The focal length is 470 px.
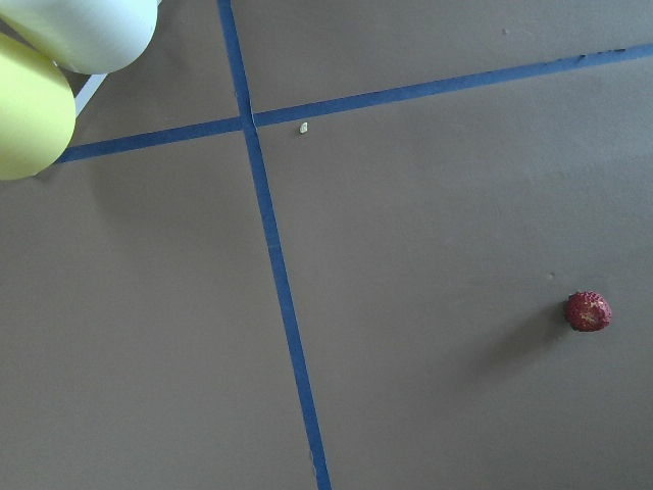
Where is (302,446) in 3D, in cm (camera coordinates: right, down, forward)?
(-1.8, 14.8, 35.4)

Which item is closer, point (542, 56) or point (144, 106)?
point (144, 106)

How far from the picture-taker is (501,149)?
1.192ft

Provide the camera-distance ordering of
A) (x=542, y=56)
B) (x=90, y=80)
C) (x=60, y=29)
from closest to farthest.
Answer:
(x=60, y=29)
(x=90, y=80)
(x=542, y=56)

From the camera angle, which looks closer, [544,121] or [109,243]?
[109,243]

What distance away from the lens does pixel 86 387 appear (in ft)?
1.112

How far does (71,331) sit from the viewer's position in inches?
13.28

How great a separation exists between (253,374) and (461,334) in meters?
0.160

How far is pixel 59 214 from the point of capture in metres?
0.335

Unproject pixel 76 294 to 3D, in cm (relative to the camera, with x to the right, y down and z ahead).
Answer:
(-17.8, 3.3, 33.7)

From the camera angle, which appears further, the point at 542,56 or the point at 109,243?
the point at 542,56

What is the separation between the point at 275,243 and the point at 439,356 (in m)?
0.151

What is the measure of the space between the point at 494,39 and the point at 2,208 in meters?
0.380

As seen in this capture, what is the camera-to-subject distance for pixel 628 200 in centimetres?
37.3

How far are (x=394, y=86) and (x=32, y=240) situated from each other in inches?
11.17

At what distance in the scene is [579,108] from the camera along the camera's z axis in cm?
36.8

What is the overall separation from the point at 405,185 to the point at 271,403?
191 mm

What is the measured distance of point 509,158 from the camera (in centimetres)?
36.4

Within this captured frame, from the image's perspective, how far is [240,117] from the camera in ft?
1.132

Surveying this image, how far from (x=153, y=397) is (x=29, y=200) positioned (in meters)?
0.165

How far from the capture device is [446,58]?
0.358 metres

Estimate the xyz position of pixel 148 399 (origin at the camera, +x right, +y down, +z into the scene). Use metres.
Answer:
(-0.129, 0.110, 0.343)

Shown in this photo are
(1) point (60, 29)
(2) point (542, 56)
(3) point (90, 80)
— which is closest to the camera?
(1) point (60, 29)
